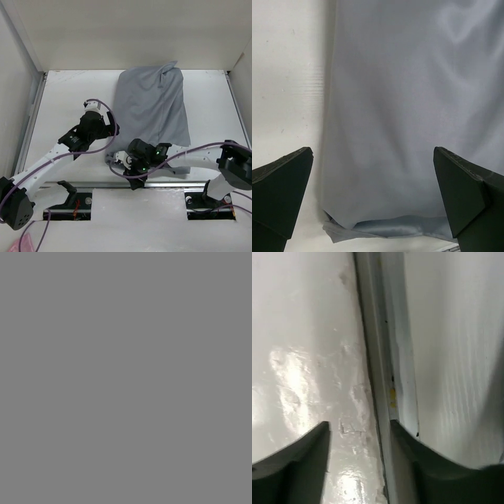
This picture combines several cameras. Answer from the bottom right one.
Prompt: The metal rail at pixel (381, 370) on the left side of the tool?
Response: Nope.

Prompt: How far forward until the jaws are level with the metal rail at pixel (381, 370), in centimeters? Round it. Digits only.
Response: 4

